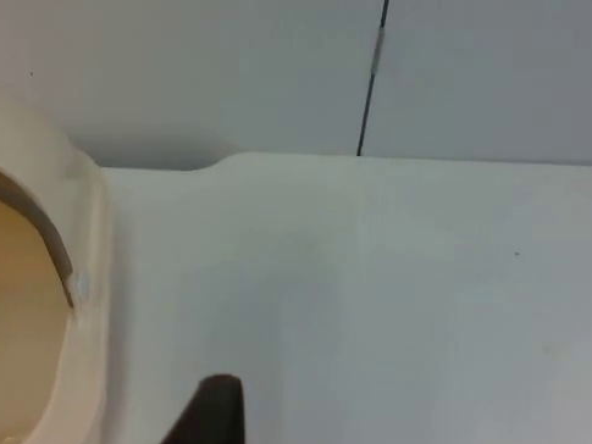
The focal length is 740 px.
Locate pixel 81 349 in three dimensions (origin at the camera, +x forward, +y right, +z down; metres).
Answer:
(0.393, -0.114, 0.068)

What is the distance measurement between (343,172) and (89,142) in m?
0.239

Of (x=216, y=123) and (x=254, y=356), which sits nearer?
(x=254, y=356)

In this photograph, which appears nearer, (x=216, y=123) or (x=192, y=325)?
(x=192, y=325)

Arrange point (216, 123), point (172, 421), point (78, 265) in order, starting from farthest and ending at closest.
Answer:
point (216, 123) > point (172, 421) > point (78, 265)

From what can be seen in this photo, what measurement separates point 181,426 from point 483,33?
0.558m

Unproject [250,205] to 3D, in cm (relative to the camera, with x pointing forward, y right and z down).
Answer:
(65.9, -4.0, -1.5)

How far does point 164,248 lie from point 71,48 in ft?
0.591

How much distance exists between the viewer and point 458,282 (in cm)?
61.7

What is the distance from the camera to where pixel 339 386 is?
0.543 m

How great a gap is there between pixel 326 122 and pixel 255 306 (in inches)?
7.53

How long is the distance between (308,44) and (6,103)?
283 mm

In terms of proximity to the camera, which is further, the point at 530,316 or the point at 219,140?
the point at 219,140

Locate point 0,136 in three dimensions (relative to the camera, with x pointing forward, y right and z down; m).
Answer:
(0.359, -0.143, -0.042)

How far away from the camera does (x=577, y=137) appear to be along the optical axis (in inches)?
27.33

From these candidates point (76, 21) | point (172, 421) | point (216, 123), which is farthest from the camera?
point (216, 123)

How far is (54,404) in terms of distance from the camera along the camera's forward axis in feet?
1.218

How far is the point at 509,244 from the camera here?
649 mm

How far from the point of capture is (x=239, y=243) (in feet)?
2.060

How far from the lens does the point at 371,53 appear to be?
61.3 centimetres

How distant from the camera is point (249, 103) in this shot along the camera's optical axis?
65.6cm

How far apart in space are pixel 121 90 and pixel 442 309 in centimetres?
32.8

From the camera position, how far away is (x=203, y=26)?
1.938ft
